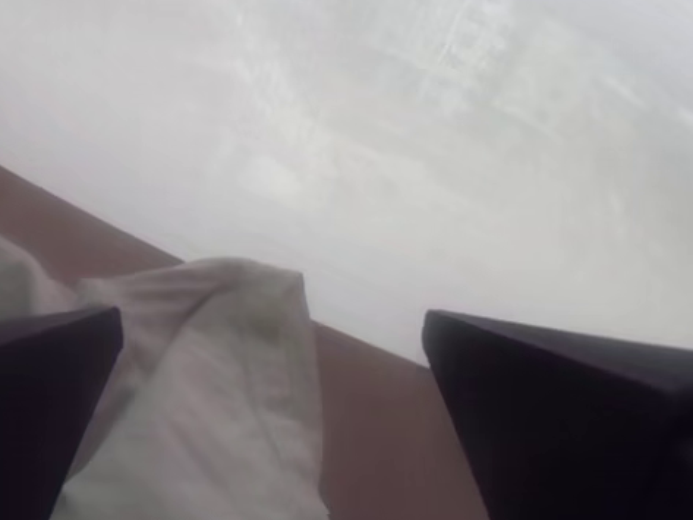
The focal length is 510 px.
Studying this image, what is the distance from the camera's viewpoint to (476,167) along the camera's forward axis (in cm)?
34.9

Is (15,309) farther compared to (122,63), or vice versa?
(122,63)

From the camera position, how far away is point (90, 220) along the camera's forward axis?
0.800 ft

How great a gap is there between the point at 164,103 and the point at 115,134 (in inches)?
1.71

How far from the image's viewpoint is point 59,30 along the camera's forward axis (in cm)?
31.8

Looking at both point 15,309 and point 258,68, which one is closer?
point 15,309

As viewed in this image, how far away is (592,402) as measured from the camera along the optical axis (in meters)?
0.06

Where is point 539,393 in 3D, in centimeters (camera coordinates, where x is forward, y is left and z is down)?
(7.5, -3.1, 2.2)

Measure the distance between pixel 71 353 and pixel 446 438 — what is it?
0.21 meters

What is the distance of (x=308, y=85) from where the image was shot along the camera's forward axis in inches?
13.07

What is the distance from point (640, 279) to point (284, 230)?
0.30 meters

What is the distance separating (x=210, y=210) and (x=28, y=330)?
238mm

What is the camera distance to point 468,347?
0.10 m

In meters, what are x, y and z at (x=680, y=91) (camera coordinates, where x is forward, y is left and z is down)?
(0.304, -0.259, -0.114)

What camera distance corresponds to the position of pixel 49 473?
0.241ft

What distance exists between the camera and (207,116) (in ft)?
1.07

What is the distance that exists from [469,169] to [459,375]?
27.0cm

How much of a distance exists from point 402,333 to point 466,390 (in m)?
0.23

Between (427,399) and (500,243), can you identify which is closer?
(427,399)

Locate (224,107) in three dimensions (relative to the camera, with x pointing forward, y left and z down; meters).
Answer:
(0.330, 0.083, -0.105)

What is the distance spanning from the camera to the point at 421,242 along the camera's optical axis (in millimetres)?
356
